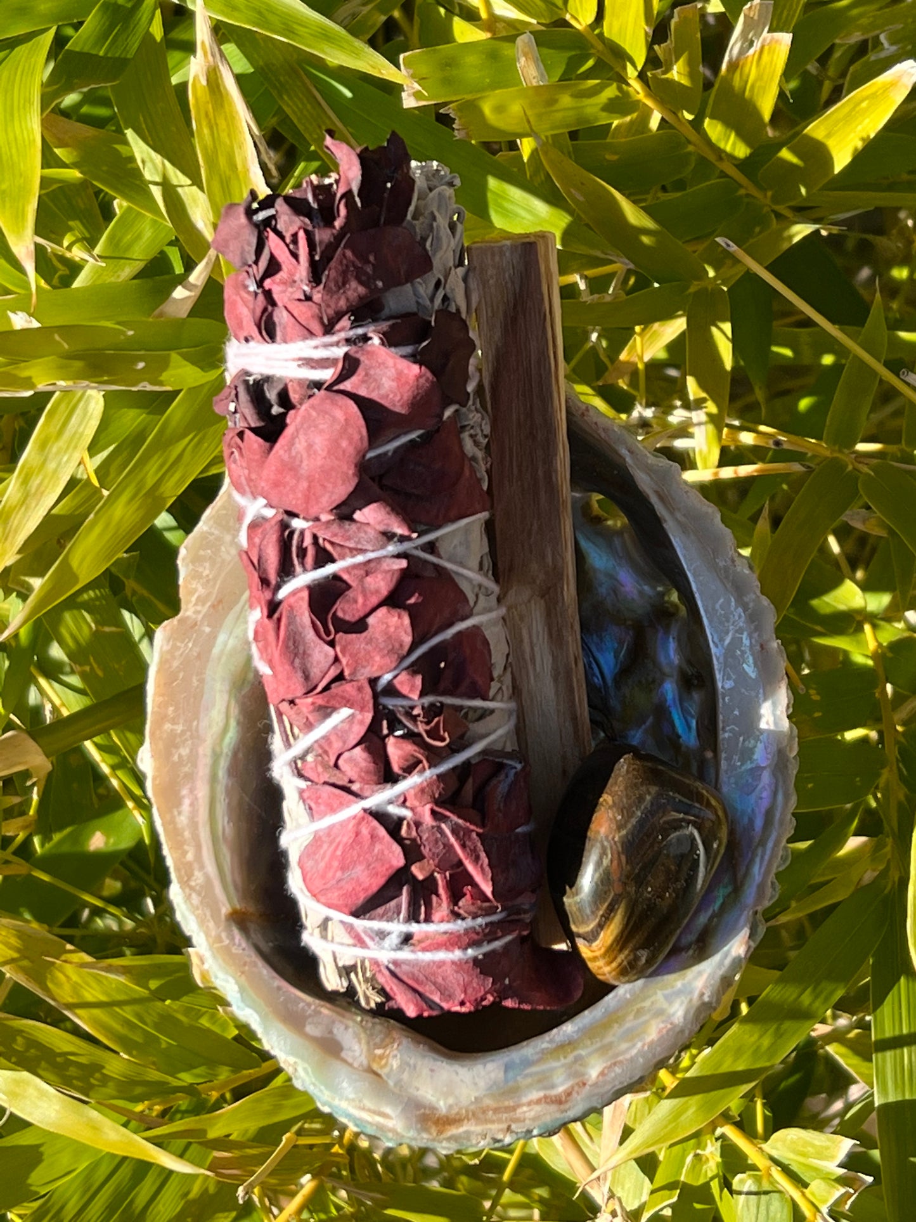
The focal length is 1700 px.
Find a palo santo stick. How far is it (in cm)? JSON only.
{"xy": [532, 507], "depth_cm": 26.4}
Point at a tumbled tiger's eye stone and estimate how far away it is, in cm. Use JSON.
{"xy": [632, 858], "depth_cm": 25.0}
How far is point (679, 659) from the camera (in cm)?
28.4
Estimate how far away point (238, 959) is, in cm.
25.8
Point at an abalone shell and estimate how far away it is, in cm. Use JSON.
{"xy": [499, 1057], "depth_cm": 25.6}
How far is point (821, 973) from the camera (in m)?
0.311
